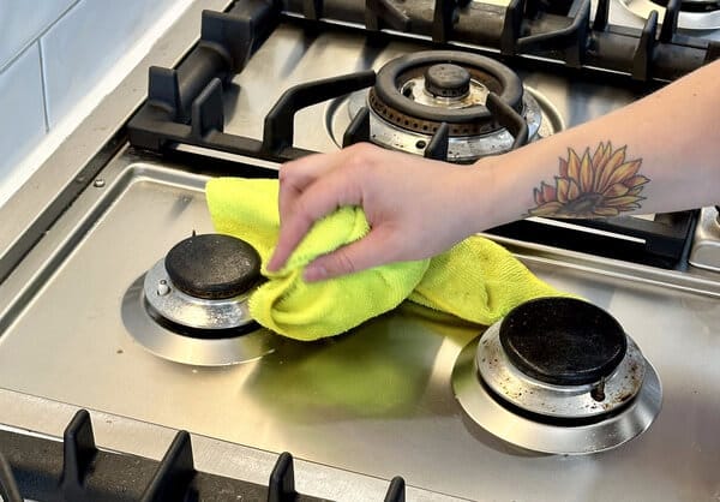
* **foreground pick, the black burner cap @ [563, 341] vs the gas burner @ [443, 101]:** black burner cap
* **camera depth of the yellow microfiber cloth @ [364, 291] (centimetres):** 89.9
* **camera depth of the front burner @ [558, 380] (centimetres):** 85.6
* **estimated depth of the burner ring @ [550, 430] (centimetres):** 85.8
